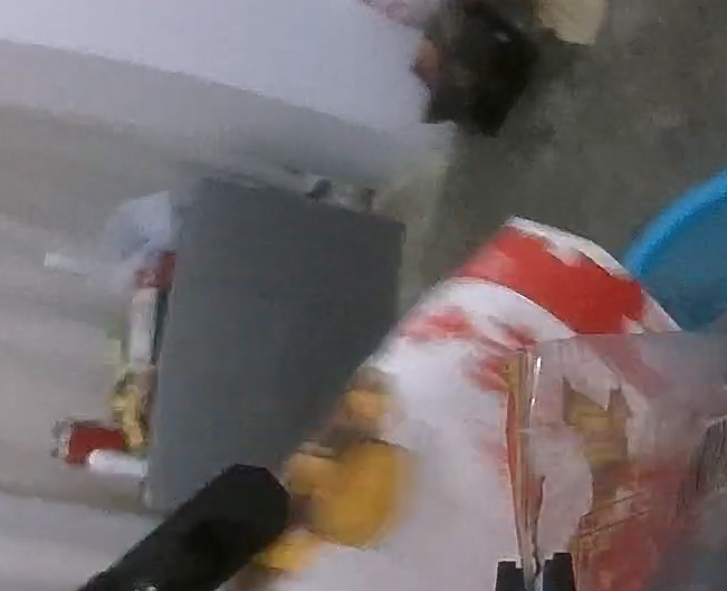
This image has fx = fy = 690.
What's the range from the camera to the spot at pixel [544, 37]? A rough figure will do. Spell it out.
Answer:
ninety-seven centimetres
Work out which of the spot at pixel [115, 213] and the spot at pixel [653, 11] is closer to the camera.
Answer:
the spot at pixel [653, 11]
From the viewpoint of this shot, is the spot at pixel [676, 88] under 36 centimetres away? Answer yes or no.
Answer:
no
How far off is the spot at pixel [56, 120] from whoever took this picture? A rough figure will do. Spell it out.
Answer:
one hundred twenty-nine centimetres
